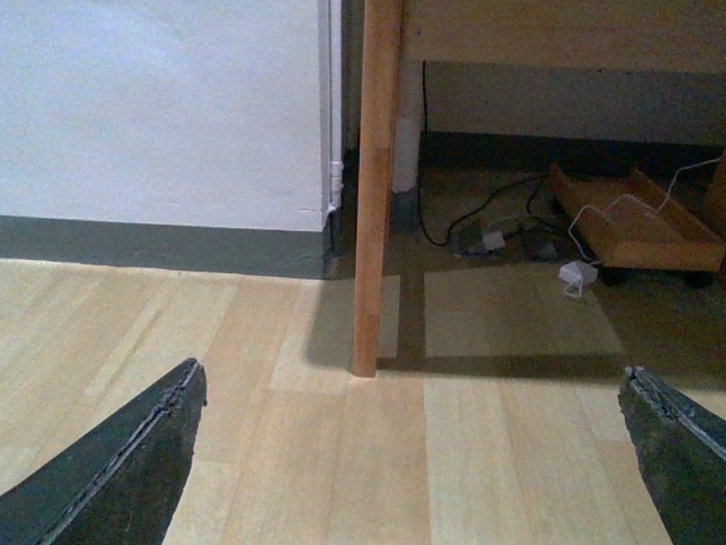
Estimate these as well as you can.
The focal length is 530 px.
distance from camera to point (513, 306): 1024 mm
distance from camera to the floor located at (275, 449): 722 mm
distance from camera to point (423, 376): 853 mm
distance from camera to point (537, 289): 1075 mm
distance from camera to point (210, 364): 865 mm
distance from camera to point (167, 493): 86 mm
